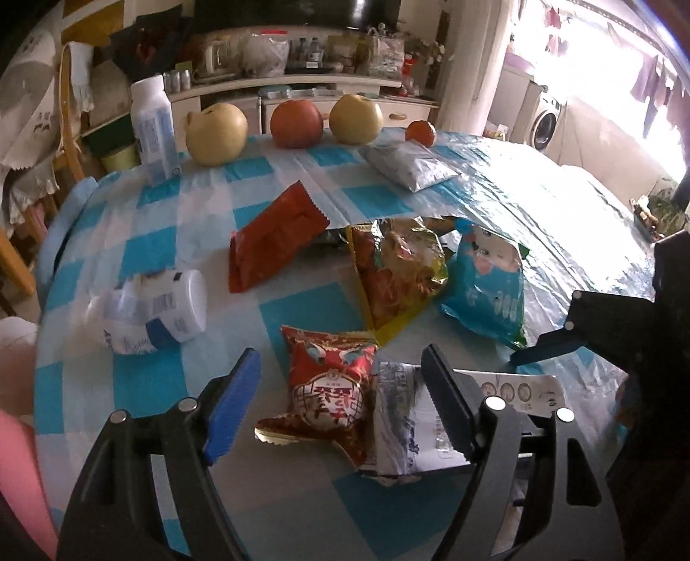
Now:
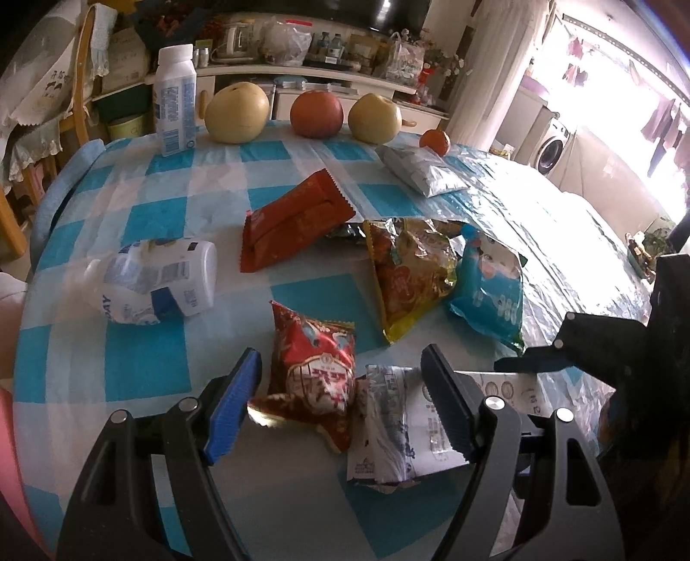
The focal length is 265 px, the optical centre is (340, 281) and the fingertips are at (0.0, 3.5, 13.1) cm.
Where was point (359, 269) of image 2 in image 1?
[345, 276]
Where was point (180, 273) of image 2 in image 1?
[169, 303]
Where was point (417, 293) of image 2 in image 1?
[402, 295]
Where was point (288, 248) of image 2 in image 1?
[271, 265]
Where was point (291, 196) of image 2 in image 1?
[266, 215]
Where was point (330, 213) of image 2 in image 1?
[306, 226]
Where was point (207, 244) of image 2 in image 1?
[191, 273]
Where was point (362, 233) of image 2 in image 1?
[344, 239]
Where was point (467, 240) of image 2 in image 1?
[461, 235]
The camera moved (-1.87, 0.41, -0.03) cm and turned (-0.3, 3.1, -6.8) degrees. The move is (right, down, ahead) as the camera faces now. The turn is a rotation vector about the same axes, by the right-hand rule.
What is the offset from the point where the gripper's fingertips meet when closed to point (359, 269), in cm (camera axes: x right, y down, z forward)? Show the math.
Match in image 1: (345, 276)
Lens distortion: small
With the camera's turn undone = (345, 276) rotated by (0.3, -3.1, 6.8) degrees = (331, 274)
Disparity in x = 331 - 359 = -28 px
Pixels from centre = 331 - 340 = -9 px
Depth = (focal length × move right - pixels from centre × move ahead) / disparity = (265 × (-1.87) - (-9) × (-0.03)) / (-28) = (-495.55 - 0.27) / (-28) = -495.82 / (-28) = 17.7 cm
Right of the camera = (x - centre x) × depth / focal length = (359 - 340) × 17.7 / 265 = 1.3 cm
Down from the camera = (y - centre y) × depth / focal length = (269 - 281) × 17.7 / 265 = -0.8 cm
From the fingertips = (right, down, depth) - fingertips = (1.3, -0.8, 17.7) - (0.0, 3.5, 13.1) = (1.3, -4.3, 4.6) cm
If I closed now, would that point be between the fingertips? no
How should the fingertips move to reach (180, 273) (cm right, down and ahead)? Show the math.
Match in image 1: (169, 303)
Lens distortion: too large to triangulate
Depth ≈ 11.4 cm
Right of the camera ≈ -7.9 cm
Down from the camera ≈ -0.4 cm
From the fingertips = (right, down, depth) - fingertips = (-7.9, -0.4, 11.4) - (0.0, 3.5, 13.1) = (-7.9, -3.9, -1.7) cm
If I closed now, would that point be between the fingertips? no
